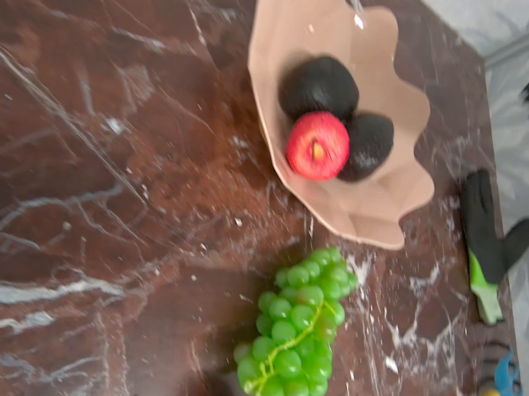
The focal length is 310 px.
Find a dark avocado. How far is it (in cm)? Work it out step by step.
Location: (318, 87)
Opposite edges: (279, 87), (357, 88)
Size in the image = sqrt((357 - 279)**2 + (88 - 87)**2) = 78 px
True size ~ 7.7 cm
Distance = focal length * true size / size in the image = 310 * 7.7 / 78 = 30.6 cm
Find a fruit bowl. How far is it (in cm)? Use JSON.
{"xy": [306, 24], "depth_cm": 30.9}
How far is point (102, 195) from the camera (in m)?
0.221
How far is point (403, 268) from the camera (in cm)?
41.1
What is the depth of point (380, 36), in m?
0.338
